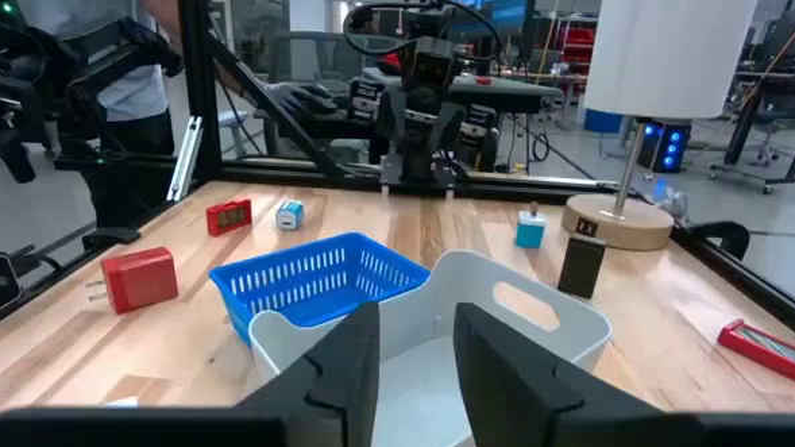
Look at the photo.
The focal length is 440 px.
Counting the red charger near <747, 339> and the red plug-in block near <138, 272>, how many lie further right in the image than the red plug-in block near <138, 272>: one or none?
One.
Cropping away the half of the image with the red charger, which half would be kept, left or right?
Left.
